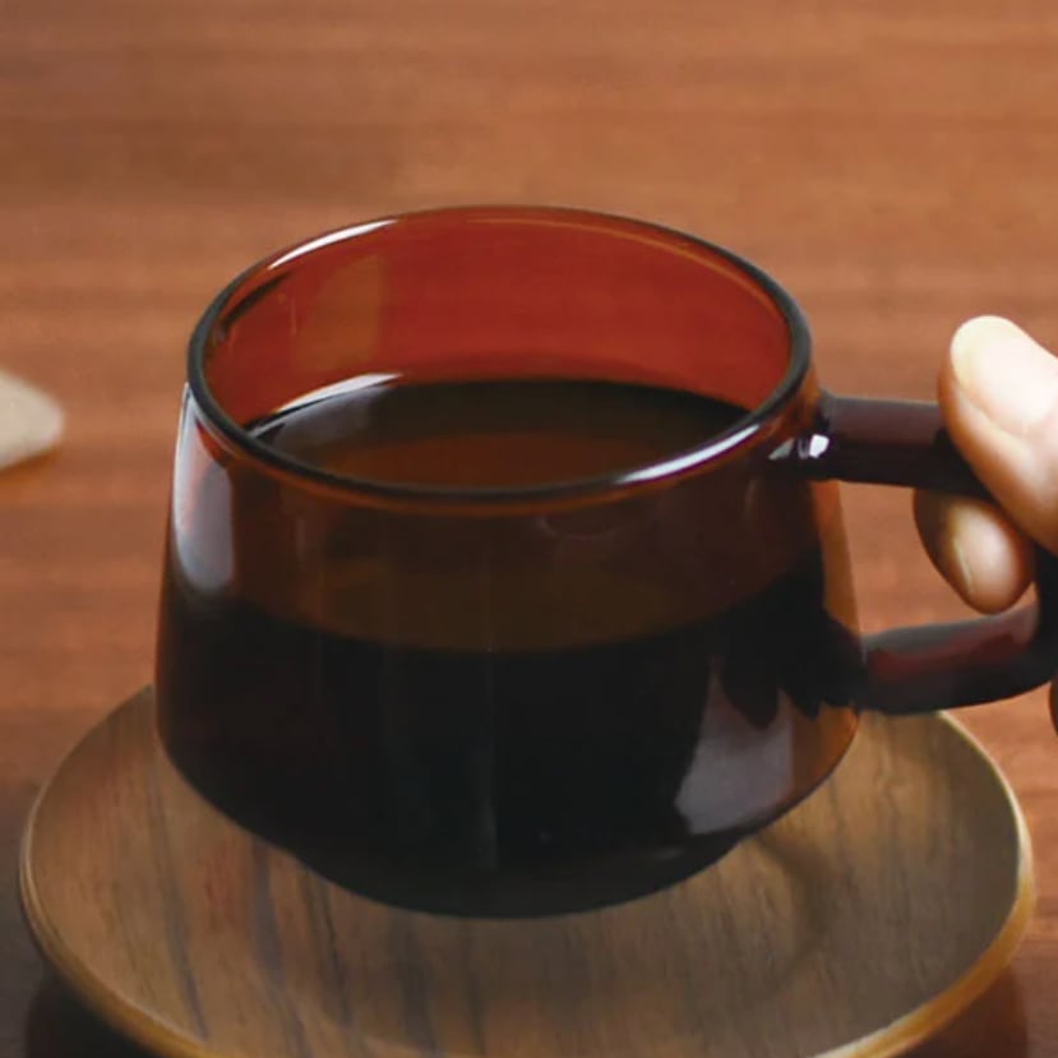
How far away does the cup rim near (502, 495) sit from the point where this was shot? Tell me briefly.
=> It's 0.374m away.
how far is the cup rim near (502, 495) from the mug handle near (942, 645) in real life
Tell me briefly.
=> roughly 0.073m
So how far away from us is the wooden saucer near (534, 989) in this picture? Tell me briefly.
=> It's roughly 0.421m from the lens.
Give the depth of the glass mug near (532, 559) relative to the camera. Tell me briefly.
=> Depth: 0.378m.
